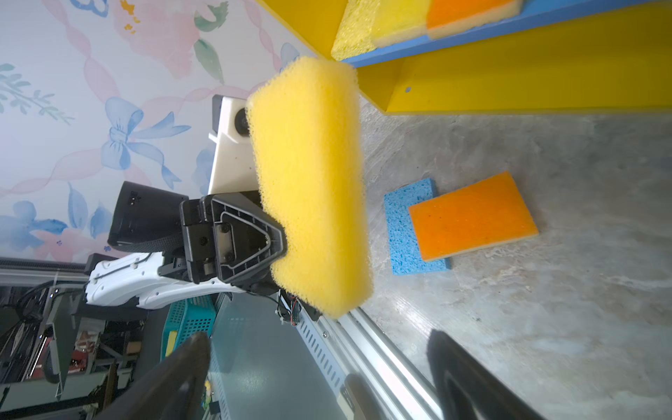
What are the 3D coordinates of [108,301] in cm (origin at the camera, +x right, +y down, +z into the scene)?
(-33.4, 13.7, 37.5)

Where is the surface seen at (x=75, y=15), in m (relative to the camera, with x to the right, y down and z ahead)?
(-0.422, -0.318, 0.408)

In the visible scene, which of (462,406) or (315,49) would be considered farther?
(315,49)

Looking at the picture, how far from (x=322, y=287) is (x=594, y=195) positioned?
28.5cm

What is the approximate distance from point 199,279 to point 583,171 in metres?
0.372

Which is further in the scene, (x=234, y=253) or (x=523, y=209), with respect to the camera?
(x=523, y=209)

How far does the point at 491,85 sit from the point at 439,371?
1.142ft

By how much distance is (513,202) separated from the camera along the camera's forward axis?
252mm

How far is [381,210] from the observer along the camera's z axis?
0.401 meters

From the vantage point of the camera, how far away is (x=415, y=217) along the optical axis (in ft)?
1.026

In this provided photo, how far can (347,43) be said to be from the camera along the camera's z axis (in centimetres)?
30.5

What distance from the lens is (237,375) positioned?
614mm

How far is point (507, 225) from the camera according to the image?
250 millimetres

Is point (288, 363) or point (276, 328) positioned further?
point (276, 328)

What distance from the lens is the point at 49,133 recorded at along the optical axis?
0.447 meters

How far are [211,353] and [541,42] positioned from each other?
3.237 ft

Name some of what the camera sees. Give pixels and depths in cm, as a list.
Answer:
- orange floor sponge (473,214): 27.2 cm

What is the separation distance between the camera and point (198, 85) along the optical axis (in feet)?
1.784
